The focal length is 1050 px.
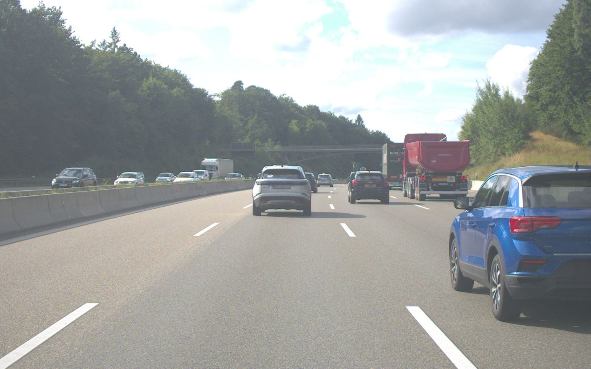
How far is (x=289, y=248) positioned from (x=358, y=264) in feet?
11.1

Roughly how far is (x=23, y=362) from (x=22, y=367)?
148 millimetres

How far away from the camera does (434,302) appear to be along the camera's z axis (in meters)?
12.2

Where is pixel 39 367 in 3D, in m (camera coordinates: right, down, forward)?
(-1.96, 1.43, 8.12)

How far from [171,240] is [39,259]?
482cm

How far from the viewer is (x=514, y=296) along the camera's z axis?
10075mm

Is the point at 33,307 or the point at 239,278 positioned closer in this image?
the point at 33,307

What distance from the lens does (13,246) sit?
66.0 feet

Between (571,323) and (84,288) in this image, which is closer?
(571,323)

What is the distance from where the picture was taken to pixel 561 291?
8.60 m

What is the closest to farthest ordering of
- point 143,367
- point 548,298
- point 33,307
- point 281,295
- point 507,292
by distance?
point 143,367 < point 548,298 < point 507,292 < point 33,307 < point 281,295

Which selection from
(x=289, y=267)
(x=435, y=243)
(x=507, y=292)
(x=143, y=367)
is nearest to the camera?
(x=143, y=367)

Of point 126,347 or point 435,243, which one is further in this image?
point 435,243

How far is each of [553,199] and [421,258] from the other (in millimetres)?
8927

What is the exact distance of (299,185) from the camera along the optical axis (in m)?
32.3

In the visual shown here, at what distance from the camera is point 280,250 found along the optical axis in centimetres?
1957

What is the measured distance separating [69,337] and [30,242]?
1212 cm

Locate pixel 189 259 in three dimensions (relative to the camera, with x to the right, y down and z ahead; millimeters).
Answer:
(-1734, 1304, 17613)

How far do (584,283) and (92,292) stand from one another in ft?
21.5

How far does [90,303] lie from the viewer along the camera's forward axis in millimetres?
11969

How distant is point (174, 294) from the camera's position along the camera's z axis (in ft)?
41.9

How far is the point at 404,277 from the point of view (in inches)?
585

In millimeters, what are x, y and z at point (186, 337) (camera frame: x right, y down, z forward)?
(-971, 1413, 9570)
